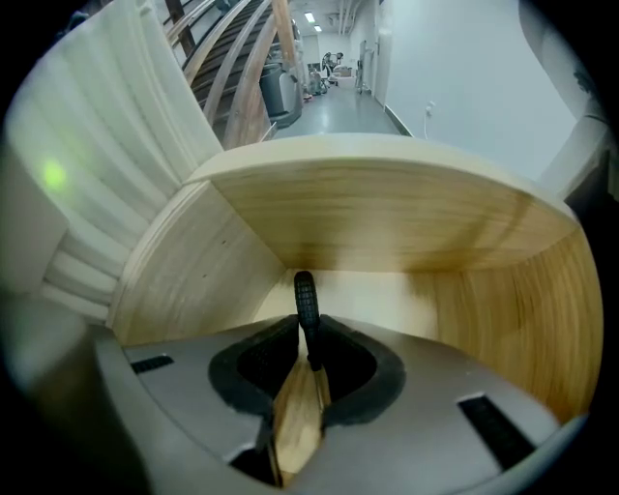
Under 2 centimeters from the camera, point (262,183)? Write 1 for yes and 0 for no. 0
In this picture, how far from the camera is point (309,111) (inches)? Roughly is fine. Approximately 64 inches.
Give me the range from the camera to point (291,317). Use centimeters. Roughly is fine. Approximately 10 centimeters.
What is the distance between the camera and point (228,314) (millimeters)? Approximately 84 millimeters.
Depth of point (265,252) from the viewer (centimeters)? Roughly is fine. Approximately 10 centimeters.
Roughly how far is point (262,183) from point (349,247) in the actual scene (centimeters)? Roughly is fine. Approximately 6 centimeters.
